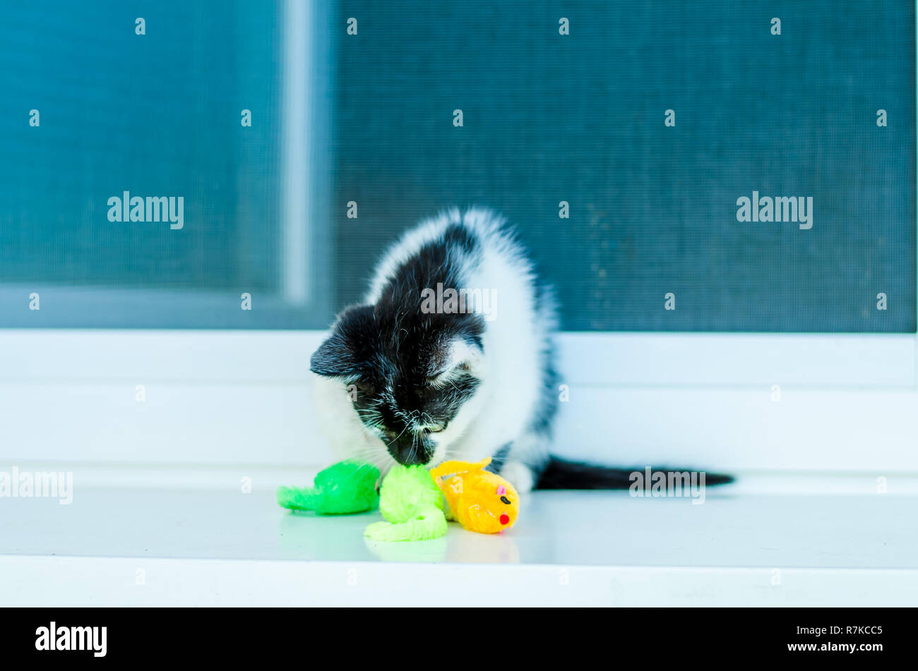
**Question:** camera to the point at (71, 240) longer than camera to the point at (406, 312)?
(1) Yes (2) No
**Answer:** 1

**Question:** What's the distance to the yellow toy mouse from the camera position?
(1) 68.8 cm (2) 37.9 cm
**Answer:** 2

**Question:** Quick one: depth of the point at (51, 277)?
(1) 106.1 cm (2) 50.0 cm
**Answer:** 2

